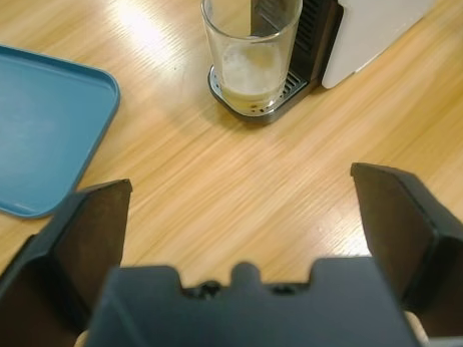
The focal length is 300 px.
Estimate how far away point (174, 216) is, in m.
0.273
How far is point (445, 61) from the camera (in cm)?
32.0
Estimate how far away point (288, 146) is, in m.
0.293
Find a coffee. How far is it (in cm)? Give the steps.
Position in the image: (251, 78)
Endpoints: (220, 75), (285, 75)
Size in pixels = 285 - 220 = 65 px
True size ≈ 5.5 cm
Depth = focal length · true size / size in pixels = 300 · 5.5 / 65 = 25.4 cm
